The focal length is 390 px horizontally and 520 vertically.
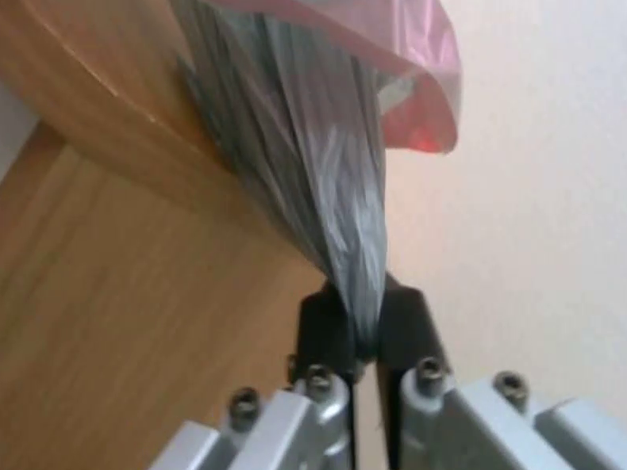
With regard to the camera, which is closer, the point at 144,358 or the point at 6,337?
the point at 6,337

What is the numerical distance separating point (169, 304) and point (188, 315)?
10 mm

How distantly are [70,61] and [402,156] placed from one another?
33.9cm

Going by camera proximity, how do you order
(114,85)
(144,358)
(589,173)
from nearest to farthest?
(114,85), (144,358), (589,173)

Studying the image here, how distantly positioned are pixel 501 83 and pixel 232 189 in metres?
0.323

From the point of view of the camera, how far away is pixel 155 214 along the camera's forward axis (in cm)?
11.3

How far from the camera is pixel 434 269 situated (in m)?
0.355

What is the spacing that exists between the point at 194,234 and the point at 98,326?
0.037 metres

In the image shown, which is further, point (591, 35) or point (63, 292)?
point (591, 35)

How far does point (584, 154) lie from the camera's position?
12.58 inches

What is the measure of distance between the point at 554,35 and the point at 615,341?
8.22 inches

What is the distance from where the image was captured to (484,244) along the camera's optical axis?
34.0 cm

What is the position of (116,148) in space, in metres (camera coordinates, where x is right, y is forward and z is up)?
(-0.047, 0.093, 0.015)

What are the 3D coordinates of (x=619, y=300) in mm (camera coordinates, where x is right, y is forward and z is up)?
(243, 293, -39)

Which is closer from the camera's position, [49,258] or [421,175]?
[49,258]

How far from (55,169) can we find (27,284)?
2.8 cm

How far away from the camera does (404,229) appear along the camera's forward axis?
0.372 m

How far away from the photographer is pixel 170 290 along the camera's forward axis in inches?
5.29

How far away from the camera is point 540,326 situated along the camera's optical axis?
0.312 m

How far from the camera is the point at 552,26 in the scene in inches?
13.66

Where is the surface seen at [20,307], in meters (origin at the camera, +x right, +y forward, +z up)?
(-0.077, 0.102, -0.014)

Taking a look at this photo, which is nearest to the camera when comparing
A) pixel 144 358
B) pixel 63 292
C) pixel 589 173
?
pixel 63 292

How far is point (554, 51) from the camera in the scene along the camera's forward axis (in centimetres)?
34.3
